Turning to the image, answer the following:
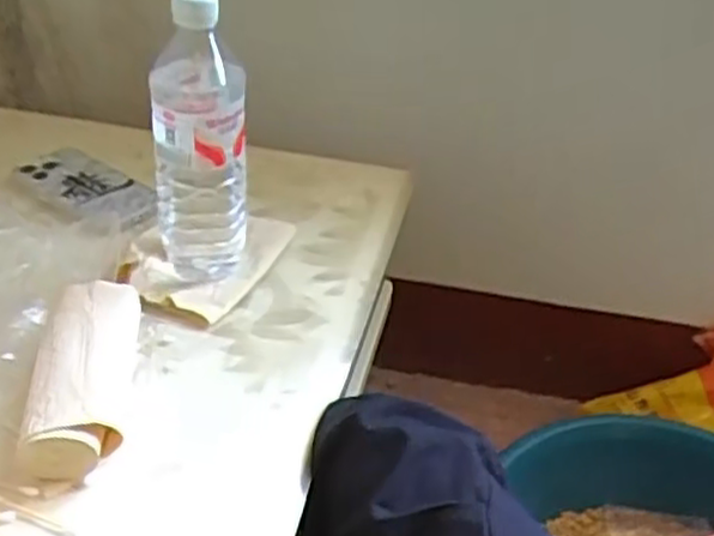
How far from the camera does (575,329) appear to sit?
1.036 metres

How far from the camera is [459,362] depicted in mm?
1082

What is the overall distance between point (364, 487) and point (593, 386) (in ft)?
2.136

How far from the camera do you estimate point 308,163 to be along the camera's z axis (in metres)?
0.785

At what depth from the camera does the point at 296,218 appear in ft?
2.363

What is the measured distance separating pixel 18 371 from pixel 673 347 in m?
0.763

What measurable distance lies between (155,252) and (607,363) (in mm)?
622

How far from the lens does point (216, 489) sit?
51.7 centimetres

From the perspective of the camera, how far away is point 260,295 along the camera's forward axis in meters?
0.652

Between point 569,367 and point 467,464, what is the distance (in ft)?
1.953

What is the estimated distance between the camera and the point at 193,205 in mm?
629

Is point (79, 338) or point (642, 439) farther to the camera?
point (642, 439)

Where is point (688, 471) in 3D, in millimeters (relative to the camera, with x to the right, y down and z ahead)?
(357, 220, 934)

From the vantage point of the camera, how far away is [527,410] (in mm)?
1073

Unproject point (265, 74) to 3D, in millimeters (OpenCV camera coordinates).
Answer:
(-97, -204, 904)

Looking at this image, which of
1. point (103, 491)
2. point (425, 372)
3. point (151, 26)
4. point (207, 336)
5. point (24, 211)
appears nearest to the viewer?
point (103, 491)

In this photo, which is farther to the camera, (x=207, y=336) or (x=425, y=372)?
(x=425, y=372)

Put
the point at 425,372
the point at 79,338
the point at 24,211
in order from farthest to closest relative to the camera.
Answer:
the point at 425,372 → the point at 24,211 → the point at 79,338

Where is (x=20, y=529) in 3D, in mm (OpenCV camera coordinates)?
(-192, 149, 483)

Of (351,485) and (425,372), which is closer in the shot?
(351,485)

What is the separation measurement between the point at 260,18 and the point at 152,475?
0.435m

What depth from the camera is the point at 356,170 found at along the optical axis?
30.72 inches

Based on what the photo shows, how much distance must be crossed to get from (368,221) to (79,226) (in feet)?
0.797
